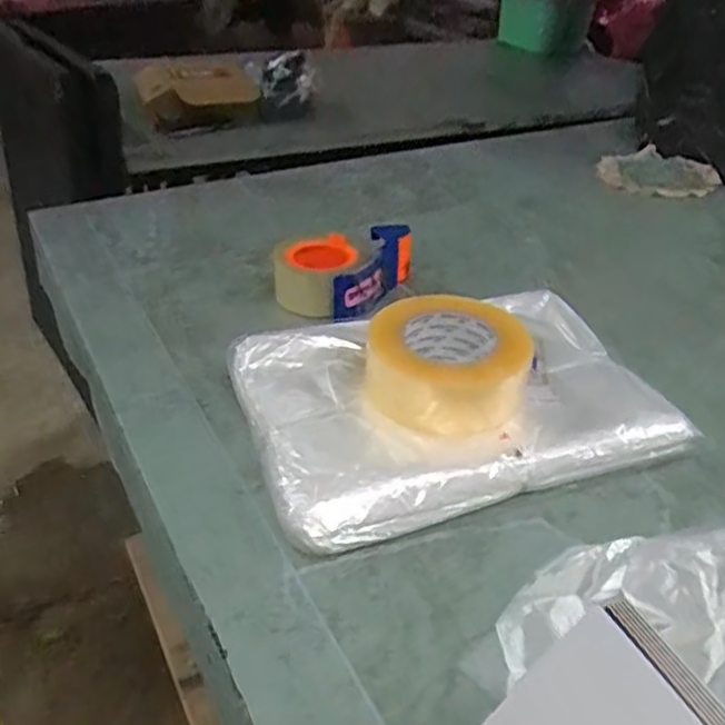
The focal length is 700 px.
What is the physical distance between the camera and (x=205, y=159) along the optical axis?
5.499ft

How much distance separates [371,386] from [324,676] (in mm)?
235

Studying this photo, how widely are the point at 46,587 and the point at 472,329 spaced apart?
1.240m

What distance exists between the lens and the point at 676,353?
73.2cm

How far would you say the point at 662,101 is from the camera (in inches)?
48.53

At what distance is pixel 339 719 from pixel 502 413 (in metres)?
0.264

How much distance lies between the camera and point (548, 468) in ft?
1.749

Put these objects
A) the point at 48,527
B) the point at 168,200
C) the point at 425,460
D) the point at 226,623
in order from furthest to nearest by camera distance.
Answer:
the point at 48,527 > the point at 168,200 > the point at 425,460 > the point at 226,623

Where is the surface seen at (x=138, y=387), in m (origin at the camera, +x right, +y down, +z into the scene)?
(-0.231, 0.026, 0.724)

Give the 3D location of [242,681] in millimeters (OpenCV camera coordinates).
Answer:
(-71, 188, 416)

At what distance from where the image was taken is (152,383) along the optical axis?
714 millimetres

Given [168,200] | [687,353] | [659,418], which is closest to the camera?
[659,418]

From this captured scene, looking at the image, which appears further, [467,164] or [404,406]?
[467,164]

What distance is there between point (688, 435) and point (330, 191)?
2.235 feet

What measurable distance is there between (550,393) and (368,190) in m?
0.575

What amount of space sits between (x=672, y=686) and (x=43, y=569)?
161.9 centimetres

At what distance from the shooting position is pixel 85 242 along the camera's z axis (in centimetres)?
97.4

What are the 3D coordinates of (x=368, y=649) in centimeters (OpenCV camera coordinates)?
(0.4, 17.7, 43.2)

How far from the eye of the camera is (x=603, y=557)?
45.4cm

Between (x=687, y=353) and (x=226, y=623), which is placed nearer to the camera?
(x=226, y=623)

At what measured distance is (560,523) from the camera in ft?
1.723

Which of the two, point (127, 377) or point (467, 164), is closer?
point (127, 377)

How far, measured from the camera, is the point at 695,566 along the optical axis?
39.2 cm
